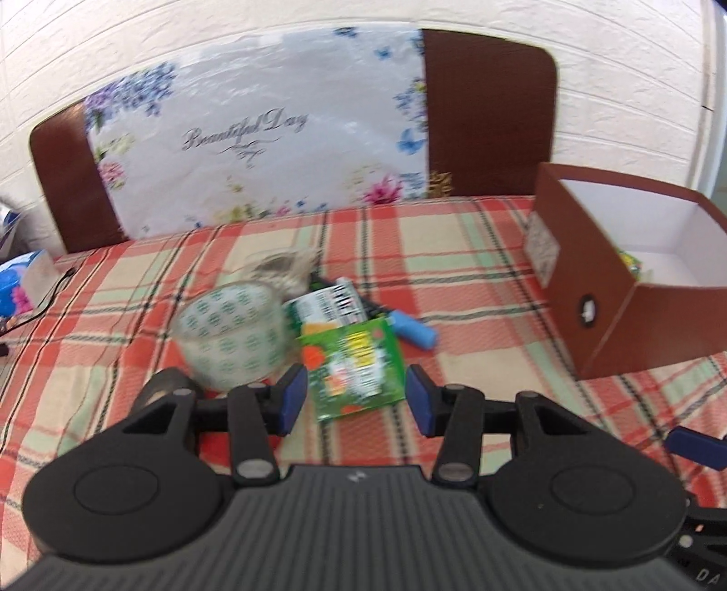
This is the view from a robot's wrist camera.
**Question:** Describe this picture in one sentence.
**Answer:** A black gripper reaches over a table with a checked cloth, where a few small items, including a green packet and a pale round container, lie near an open brown box, with a flowery sheet over a dark chair back behind.

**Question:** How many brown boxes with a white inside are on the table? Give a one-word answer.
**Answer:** One

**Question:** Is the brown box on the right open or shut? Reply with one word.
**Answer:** Open

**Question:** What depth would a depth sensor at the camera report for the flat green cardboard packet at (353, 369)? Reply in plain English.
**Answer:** 214 mm or so.

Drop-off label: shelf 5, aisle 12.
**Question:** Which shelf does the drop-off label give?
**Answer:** The label gives shelf 5.

